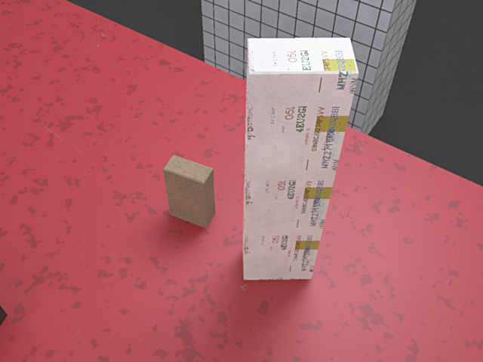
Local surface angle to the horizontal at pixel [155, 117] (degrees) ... 0
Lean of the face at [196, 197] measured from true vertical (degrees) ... 0
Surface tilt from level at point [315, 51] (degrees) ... 0
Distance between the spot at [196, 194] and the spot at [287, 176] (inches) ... 3.8
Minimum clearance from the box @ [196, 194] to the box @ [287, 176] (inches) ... 1.2
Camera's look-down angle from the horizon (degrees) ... 51
